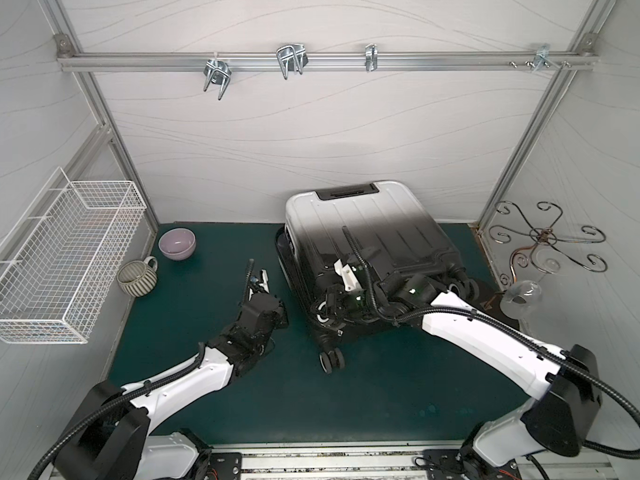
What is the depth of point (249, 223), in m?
1.235
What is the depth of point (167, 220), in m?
1.251
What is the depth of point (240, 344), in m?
0.660
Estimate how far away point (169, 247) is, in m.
1.108
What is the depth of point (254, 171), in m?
1.092
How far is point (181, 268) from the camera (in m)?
1.110
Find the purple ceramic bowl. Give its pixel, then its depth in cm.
(176, 243), 114.0 cm
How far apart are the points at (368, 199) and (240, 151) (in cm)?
41.2
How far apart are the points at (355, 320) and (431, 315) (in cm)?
19.8
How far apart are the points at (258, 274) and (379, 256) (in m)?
0.279
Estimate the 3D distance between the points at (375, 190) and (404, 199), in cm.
9.0
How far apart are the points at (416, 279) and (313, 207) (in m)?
0.457
